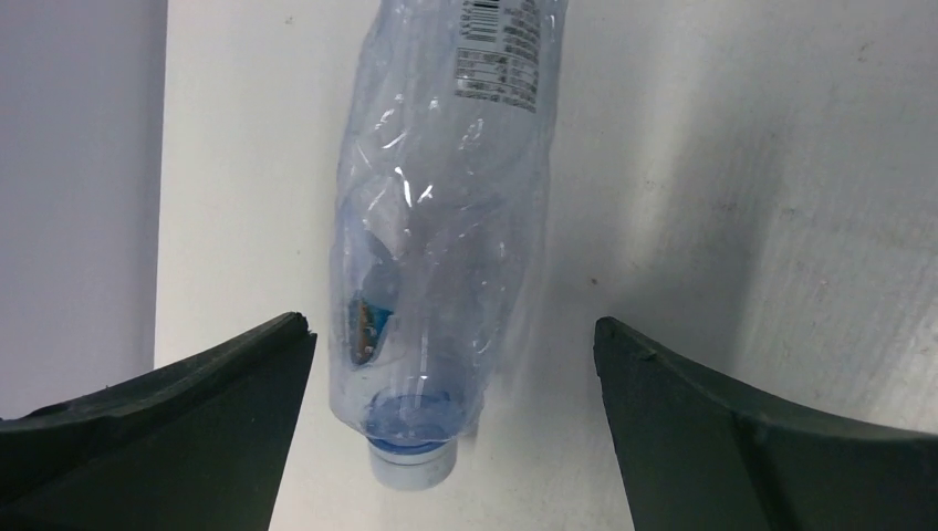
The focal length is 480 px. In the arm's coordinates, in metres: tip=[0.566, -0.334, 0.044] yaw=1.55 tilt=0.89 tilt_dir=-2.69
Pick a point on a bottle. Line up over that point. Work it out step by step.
Bottle: at (440, 196)
Where the gripper would land: (484, 312)
Error right in the image: about -0.002 m
Error up in the image: about 0.040 m
Image right, in the arm's axes = (cos(yaw), sin(yaw)) = (cos(1.55), sin(1.55)) = (0.021, 1.000)
Image up, in the arm's axes = (-sin(yaw), cos(yaw)) = (-1.000, 0.021)
Move = error right * image right + error up * image up = -0.002 * (0.021, 1.000) + 0.040 * (-1.000, 0.021) = (-0.040, -0.001) m
Goal = tip + move = (0.566, -0.334) + (-0.040, -0.001) = (0.526, -0.335) m
Distance to move = sqrt((-0.040)^2 + (-0.001)^2) = 0.040 m
Already lined up (within 0.02 m)? 0.040 >= 0.02, so no
